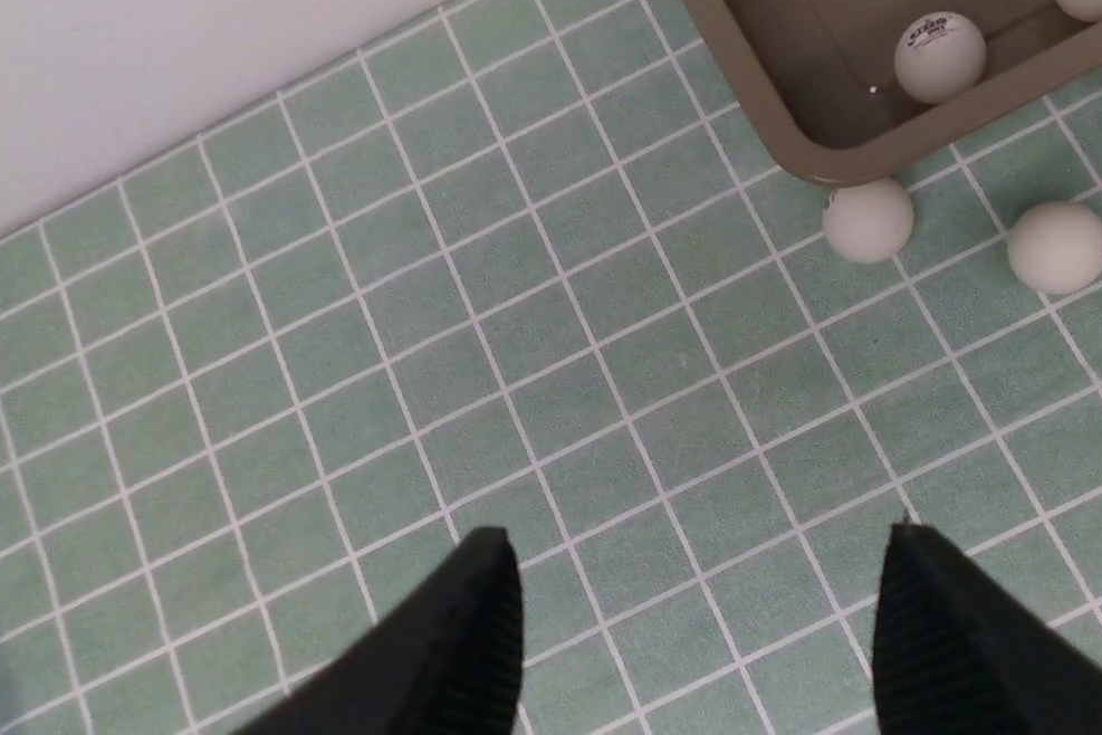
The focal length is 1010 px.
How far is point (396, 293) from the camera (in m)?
0.499
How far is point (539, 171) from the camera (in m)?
0.502
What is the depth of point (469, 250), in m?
0.498
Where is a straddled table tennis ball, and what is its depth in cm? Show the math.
Location: (1059, 234)
Opposite edges: (1057, 201), (1057, 294)
Apparent span = 294 - 201 = 93 px
Real span ≈ 3.9 cm
Depth = focal length * real span / apparent span = 1010 * 3.9 / 93 = 42.4 cm
